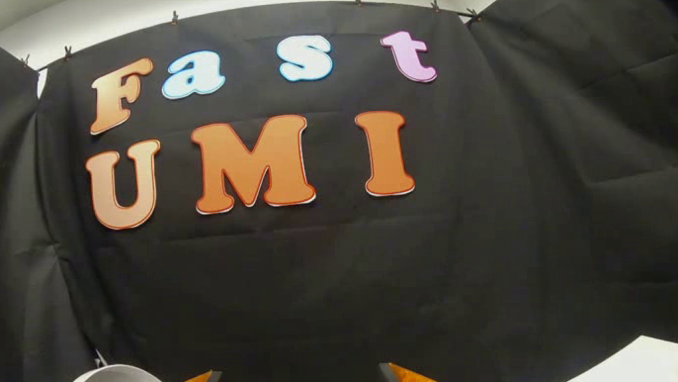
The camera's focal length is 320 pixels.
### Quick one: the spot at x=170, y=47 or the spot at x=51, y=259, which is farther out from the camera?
The spot at x=170, y=47.

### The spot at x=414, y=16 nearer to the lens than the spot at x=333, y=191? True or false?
False.

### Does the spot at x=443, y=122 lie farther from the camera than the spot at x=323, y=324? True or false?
True.

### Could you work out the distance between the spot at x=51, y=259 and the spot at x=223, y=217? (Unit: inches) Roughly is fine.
29 inches.

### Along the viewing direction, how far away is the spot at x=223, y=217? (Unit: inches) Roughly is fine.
39 inches.

